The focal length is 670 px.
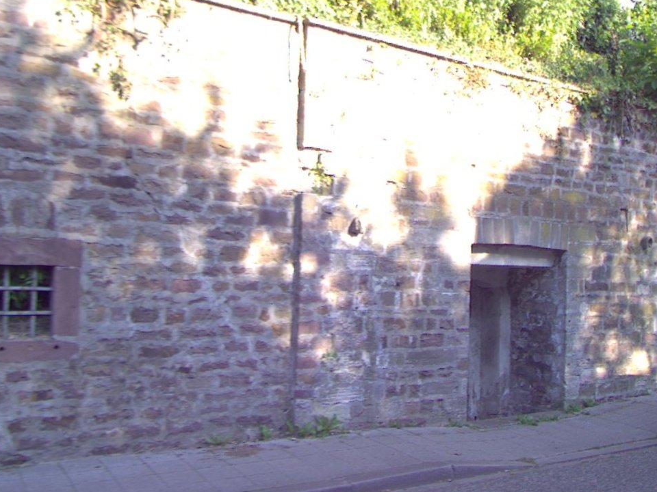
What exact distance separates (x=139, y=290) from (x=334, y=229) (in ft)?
6.38

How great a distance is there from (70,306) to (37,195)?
0.88 meters

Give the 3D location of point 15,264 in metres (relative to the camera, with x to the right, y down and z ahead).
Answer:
(-2.47, 0.15, 5.34)

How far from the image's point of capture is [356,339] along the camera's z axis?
670 cm

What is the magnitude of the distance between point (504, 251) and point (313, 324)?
114 inches

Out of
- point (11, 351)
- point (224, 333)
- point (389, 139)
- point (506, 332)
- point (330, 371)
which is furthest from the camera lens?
point (506, 332)

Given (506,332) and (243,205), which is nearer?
(243,205)

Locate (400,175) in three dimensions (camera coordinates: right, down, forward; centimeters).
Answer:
(75, -70, 703)

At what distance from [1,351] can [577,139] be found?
6.86m

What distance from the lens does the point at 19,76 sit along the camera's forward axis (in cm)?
522

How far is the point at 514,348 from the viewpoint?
9.09m

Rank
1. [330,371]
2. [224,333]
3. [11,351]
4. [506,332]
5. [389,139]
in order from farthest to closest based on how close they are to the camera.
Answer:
[506,332]
[389,139]
[330,371]
[224,333]
[11,351]

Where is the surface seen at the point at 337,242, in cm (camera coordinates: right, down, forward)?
(9, -3, 659)

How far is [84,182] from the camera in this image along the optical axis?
215 inches

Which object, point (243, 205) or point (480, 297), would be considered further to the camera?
point (480, 297)

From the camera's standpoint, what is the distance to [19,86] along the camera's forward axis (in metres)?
5.20

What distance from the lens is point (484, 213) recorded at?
7.65 meters

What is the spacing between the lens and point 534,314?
28.5 feet

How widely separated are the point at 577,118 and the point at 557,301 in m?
2.21

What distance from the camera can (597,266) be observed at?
8.67 meters

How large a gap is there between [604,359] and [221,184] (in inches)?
222

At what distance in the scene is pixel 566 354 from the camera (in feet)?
27.3
